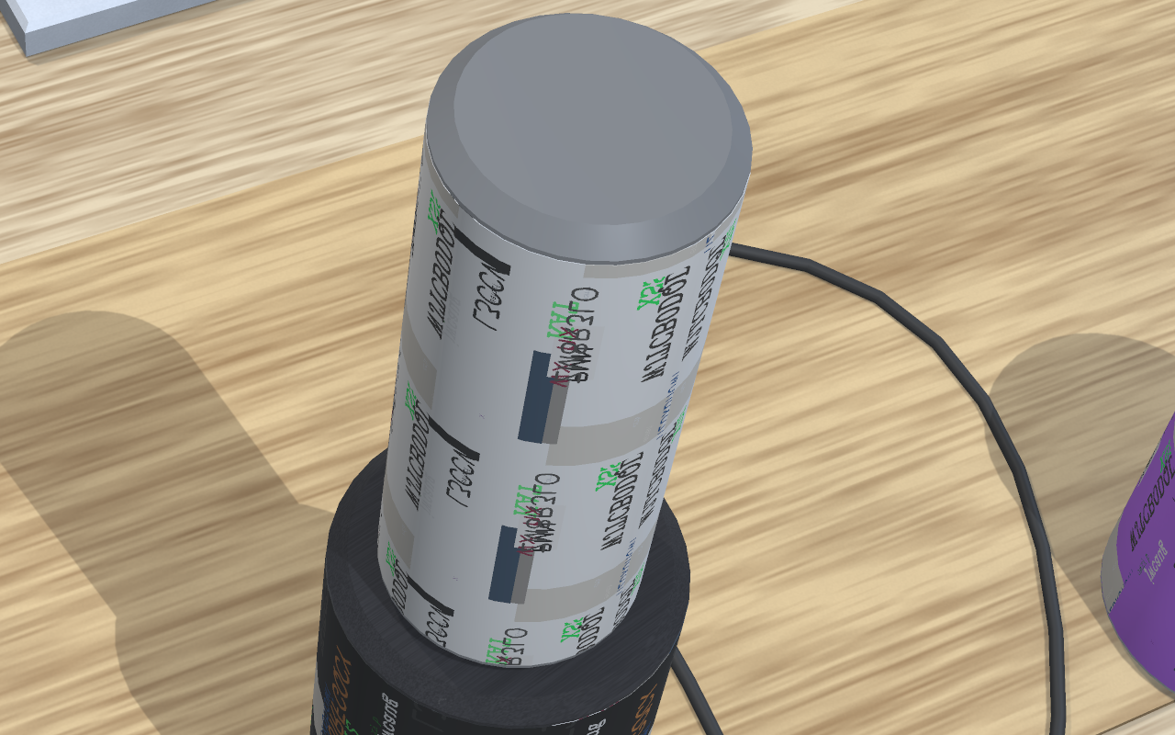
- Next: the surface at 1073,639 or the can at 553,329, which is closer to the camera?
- the can at 553,329
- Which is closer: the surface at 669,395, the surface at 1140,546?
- the surface at 669,395
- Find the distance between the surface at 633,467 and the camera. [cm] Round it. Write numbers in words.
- forty-seven centimetres
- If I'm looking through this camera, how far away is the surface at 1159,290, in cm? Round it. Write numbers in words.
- seventy-nine centimetres
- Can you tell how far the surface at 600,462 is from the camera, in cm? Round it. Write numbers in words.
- forty-six centimetres
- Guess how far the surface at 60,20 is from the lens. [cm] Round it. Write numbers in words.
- seventy-eight centimetres
